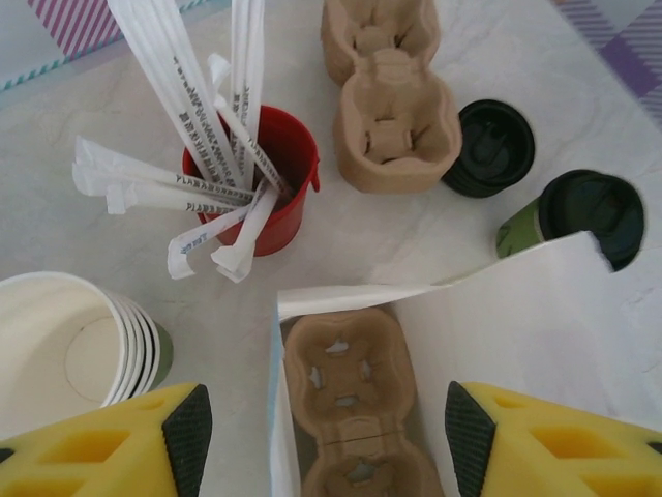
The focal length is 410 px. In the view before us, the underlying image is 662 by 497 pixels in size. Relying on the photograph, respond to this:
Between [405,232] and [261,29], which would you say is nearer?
[261,29]

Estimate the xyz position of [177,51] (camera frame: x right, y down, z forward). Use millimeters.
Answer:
(-94, -126, 256)

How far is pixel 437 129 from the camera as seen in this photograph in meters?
0.365

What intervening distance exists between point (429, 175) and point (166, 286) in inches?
10.19

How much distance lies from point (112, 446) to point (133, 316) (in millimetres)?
184

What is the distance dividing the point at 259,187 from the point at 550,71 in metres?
0.410

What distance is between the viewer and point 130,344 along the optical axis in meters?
0.218

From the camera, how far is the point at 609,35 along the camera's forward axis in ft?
1.836

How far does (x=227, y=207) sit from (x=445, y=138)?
202 millimetres

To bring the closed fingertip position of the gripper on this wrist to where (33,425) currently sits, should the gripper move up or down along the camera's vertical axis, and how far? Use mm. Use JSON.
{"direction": "down", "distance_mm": 69}

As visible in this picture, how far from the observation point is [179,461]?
7.5cm

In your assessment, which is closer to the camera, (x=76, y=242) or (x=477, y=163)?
(x=76, y=242)

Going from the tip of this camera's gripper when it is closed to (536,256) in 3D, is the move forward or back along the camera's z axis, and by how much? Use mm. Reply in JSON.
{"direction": "forward", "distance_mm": 68}

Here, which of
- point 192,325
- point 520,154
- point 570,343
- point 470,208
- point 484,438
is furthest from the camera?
point 470,208

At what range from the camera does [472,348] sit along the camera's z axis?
228mm

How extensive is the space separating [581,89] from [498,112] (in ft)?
0.613

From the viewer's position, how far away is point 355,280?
1.323 ft

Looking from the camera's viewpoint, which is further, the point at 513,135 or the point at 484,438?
the point at 513,135

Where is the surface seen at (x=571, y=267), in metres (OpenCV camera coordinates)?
(0.090, 0.007, 0.148)

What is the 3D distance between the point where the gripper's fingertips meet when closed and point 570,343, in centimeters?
11.3

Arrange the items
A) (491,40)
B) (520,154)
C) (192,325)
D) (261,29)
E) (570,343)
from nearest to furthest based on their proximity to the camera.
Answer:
(570,343) → (261,29) → (192,325) → (520,154) → (491,40)

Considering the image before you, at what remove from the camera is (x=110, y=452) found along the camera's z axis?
0.226 feet

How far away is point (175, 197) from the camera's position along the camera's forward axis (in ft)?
0.757

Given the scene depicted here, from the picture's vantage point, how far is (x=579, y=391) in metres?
0.155

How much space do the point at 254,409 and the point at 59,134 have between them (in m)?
0.329

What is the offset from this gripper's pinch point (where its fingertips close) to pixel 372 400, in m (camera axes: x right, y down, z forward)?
(0.042, 0.098, 0.266)

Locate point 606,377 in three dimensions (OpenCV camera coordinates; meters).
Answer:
(0.101, 0.046, 0.144)
